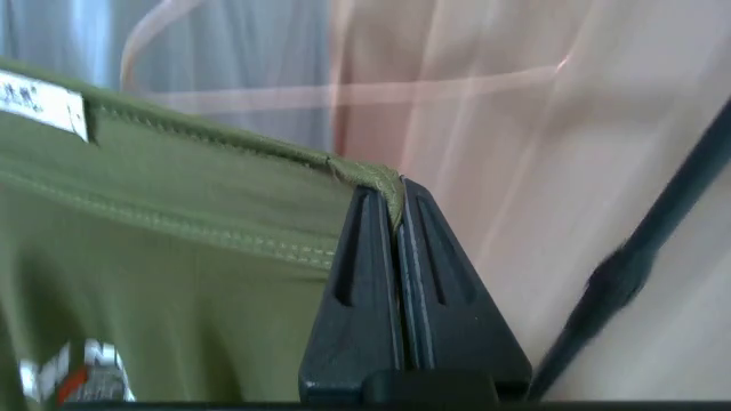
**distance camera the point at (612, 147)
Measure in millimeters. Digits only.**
443

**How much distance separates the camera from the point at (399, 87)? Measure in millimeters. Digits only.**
498

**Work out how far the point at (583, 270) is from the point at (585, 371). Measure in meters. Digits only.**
0.231

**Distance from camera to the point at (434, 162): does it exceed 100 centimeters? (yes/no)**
No

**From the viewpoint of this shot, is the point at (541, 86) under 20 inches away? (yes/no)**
Yes

